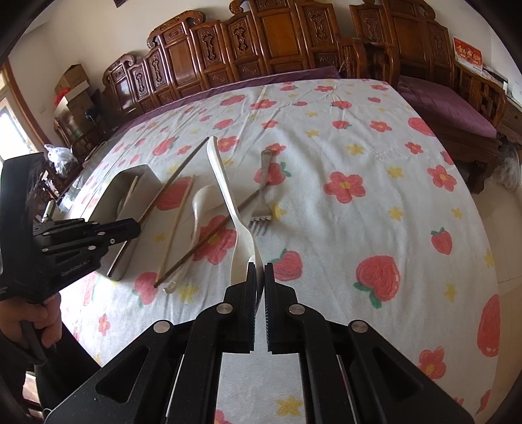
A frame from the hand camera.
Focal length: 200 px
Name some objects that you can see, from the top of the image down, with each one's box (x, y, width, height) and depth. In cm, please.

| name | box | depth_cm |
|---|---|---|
| metal fork | [249, 149, 24, 86] | 24.6 |
| wooden chopstick | [156, 175, 39, 107] | 28.9 |

